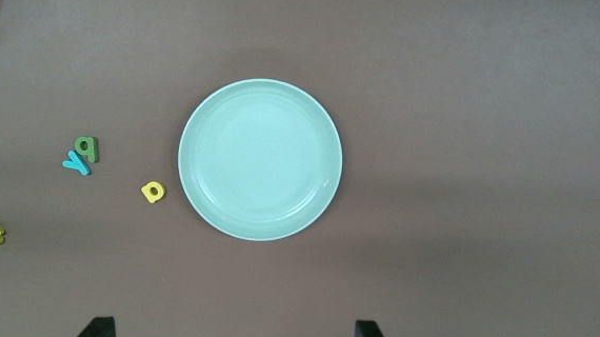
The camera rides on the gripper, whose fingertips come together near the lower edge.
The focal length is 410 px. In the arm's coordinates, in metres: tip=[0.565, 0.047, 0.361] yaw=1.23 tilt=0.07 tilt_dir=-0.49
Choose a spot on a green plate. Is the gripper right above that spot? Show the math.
Green plate: pixel (261, 153)
Spot straight below the gripper: (257, 174)
Offset right in the picture ≈ 0.006 m
Offset up in the picture ≈ 0.029 m
Picture right, in the arm's axes = (cos(yaw), sin(yaw)) = (cos(1.23), sin(1.23)) = (0.334, 0.942)
Picture up, in the arm's axes = (-sin(yaw), cos(yaw)) = (-0.942, 0.334)
Move = offset right × picture right + offset up × picture up = 0.006 × (0.334, 0.942) + 0.029 × (-0.942, 0.334) = (-0.025, 0.015) m
Goal = tip + move = (0.565, 0.047) + (-0.025, 0.015) = (0.540, 0.062) m
Length of the move = √((-0.025)² + 0.015²) = 0.029 m
Lined up (within 0.02 m)? 0.029 ≥ 0.02, so no
